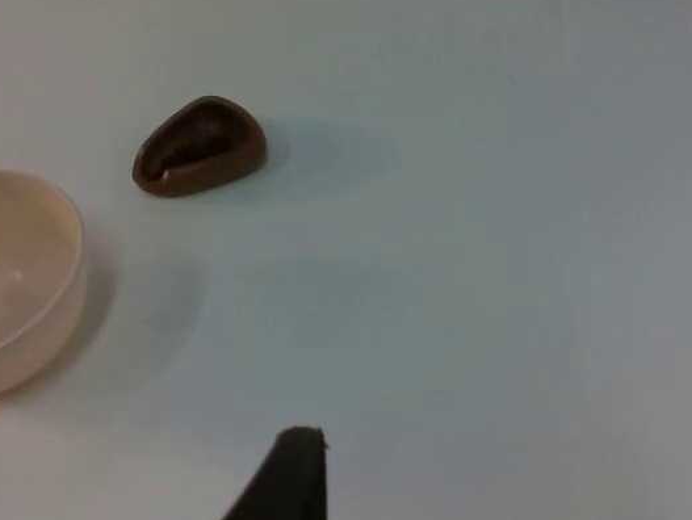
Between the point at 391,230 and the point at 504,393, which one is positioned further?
the point at 391,230

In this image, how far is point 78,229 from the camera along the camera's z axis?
0.467 metres

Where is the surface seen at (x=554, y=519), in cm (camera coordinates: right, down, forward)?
(10.2, 12.7, 39.2)

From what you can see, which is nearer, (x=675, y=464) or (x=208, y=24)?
(x=675, y=464)

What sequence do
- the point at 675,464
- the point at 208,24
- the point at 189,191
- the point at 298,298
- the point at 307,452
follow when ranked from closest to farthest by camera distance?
1. the point at 307,452
2. the point at 675,464
3. the point at 298,298
4. the point at 189,191
5. the point at 208,24

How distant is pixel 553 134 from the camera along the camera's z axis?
0.577 metres

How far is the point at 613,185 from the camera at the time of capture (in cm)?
53.9

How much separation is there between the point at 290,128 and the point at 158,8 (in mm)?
212

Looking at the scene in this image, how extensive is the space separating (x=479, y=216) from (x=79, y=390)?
0.887 ft

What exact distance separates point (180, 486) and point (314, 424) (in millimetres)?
76

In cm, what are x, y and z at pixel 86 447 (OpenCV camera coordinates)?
(-14.0, 10.1, 43.6)

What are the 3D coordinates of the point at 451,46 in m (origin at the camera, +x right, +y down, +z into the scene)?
(0.086, -0.174, 0.655)

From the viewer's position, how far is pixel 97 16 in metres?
0.716

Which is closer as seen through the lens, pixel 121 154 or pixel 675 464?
pixel 675 464

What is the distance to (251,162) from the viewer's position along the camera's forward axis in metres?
0.559

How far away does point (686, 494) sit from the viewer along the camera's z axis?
0.396m

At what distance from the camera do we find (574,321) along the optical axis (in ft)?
1.536

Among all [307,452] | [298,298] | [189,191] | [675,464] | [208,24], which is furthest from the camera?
[208,24]

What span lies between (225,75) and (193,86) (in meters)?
0.027

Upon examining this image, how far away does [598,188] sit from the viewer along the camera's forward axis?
0.538m

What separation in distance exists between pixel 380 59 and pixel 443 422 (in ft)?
1.092

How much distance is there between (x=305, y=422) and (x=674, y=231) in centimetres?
26.4

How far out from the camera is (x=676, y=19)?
65.9 cm
